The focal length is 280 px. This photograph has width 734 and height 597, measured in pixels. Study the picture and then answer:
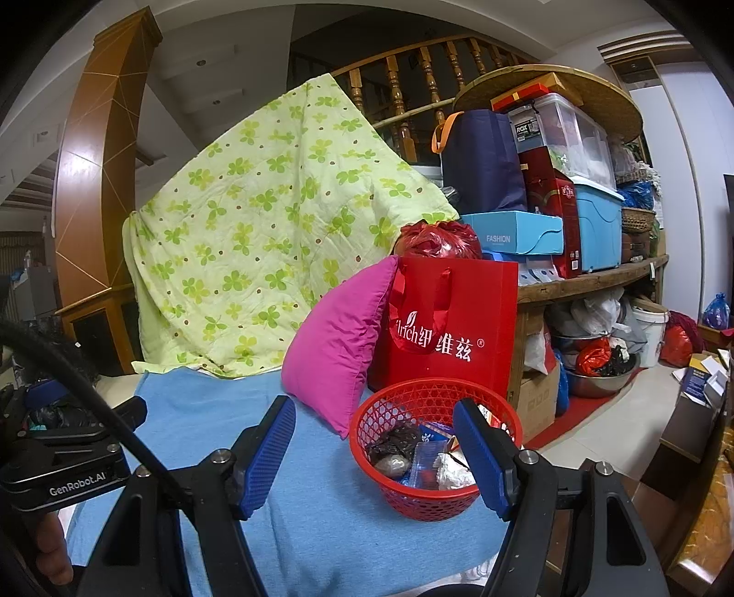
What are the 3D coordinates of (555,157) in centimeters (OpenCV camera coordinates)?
(56.4, -51.2, 61.8)

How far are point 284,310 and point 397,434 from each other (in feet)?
2.945

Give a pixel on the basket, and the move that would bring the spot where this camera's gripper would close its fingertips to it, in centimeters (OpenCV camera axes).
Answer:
(390, 413), offset (3.1, 11.5, 33.0)

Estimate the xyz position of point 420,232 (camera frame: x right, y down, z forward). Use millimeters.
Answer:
(117, -219, 642)

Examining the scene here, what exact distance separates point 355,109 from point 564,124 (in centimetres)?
90.1

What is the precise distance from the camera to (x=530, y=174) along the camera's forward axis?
2.277ft

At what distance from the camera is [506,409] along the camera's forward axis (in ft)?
1.224

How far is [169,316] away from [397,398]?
1026 millimetres

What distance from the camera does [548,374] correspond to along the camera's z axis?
877 millimetres

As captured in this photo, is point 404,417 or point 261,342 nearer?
point 404,417

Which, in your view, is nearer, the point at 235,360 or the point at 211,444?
the point at 211,444

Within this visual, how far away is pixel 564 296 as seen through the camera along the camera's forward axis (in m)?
0.696

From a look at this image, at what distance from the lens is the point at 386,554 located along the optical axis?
29.1 centimetres

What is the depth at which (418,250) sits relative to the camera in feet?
2.011

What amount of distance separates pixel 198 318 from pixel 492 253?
3.635ft

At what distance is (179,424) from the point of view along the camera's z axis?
2.059 feet

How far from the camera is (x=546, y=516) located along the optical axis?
53mm

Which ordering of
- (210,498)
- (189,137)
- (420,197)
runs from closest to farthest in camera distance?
(210,498)
(420,197)
(189,137)
